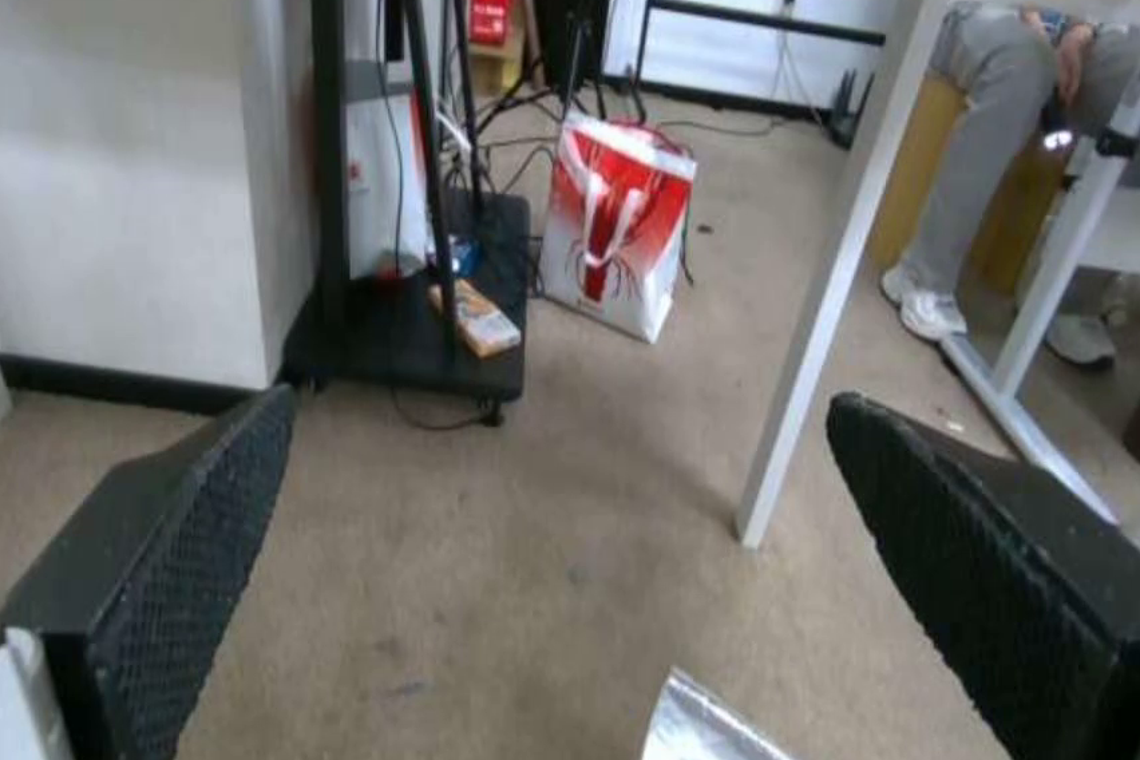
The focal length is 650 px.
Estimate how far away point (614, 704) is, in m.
0.811
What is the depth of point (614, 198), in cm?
131.4
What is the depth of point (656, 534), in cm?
102.1
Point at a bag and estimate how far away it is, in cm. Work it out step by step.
Pixel: (622, 179)
Opposite edges: (547, 214), (681, 240)
Apparent size = sqrt((681 - 547)^2 + (240 - 214)^2) = 136 px
Actual size ≈ 28.6 cm
Distance from the camera = focal length * actual size / apparent size = 650 * 28.6 / 136 = 136.7 cm
